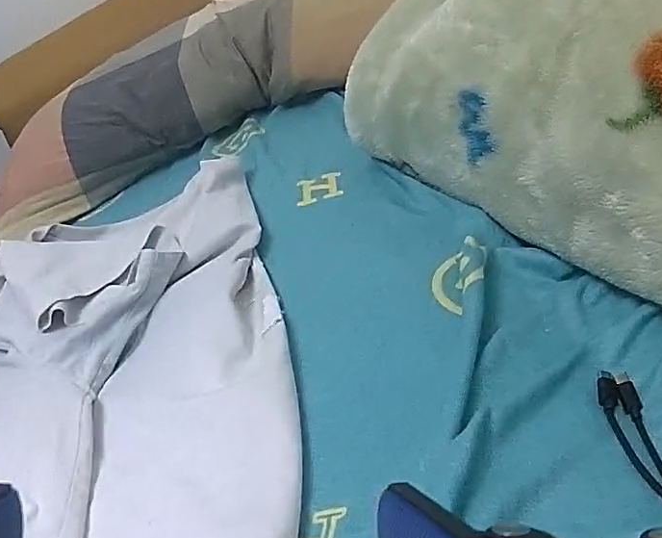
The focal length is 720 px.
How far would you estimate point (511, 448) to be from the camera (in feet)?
1.113

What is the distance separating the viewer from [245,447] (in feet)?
1.230

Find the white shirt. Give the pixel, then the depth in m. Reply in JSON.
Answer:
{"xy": [190, 461], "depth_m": 0.377}

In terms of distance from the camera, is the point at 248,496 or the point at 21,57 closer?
the point at 248,496

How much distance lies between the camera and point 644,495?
0.967 ft

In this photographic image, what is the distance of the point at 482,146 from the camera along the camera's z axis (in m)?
0.461

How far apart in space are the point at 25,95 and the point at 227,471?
0.895 m

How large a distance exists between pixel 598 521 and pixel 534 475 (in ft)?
0.136

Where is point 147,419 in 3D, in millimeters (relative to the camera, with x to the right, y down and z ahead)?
(-112, 92, 422)

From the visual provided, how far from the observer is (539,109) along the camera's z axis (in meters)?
0.409

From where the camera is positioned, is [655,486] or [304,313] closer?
[655,486]

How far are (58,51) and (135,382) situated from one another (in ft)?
2.595

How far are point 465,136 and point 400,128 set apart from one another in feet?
0.239

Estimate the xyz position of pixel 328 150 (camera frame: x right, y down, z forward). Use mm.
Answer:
(-1, -114, 683)

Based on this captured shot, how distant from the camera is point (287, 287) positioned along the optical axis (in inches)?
20.56

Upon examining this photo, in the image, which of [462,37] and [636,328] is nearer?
[636,328]

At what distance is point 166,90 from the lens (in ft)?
2.513

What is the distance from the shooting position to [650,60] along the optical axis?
0.331 metres

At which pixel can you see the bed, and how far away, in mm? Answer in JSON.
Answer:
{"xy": [526, 403], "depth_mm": 359}
